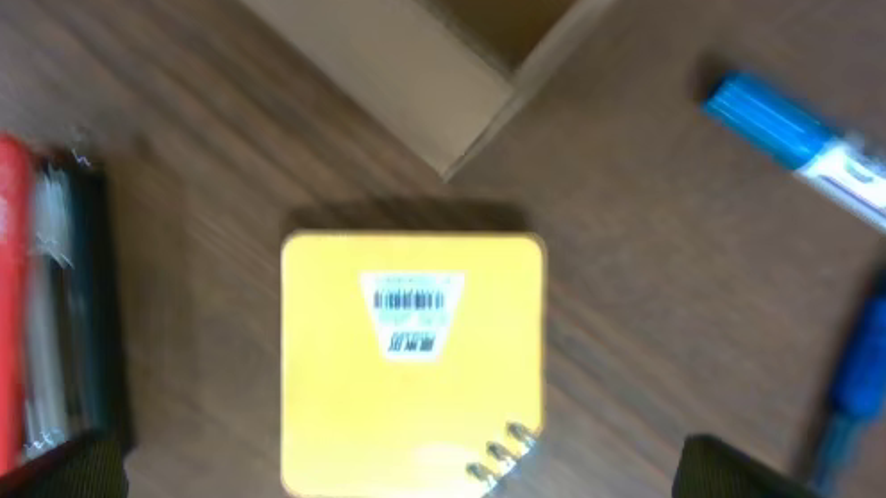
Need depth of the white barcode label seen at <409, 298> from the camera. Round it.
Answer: 17 centimeters
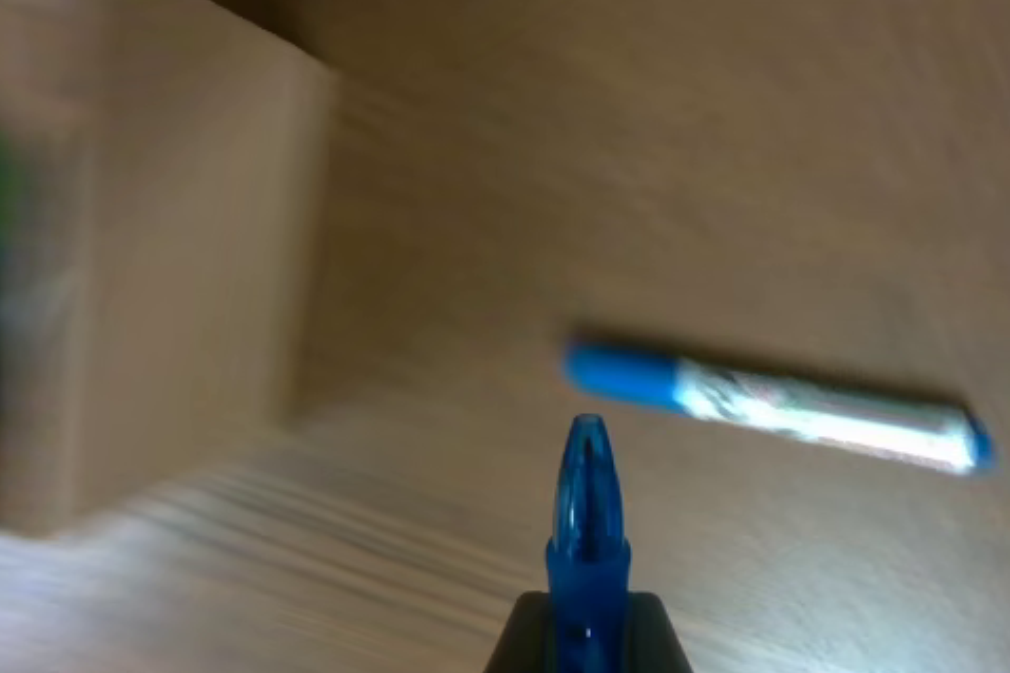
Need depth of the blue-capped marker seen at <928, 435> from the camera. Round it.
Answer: 22 centimeters
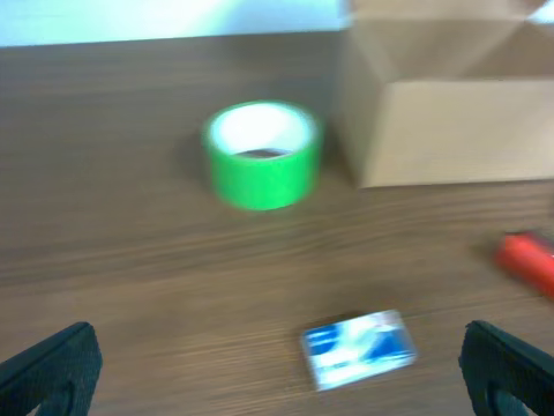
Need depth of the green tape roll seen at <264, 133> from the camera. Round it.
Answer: 35 centimeters
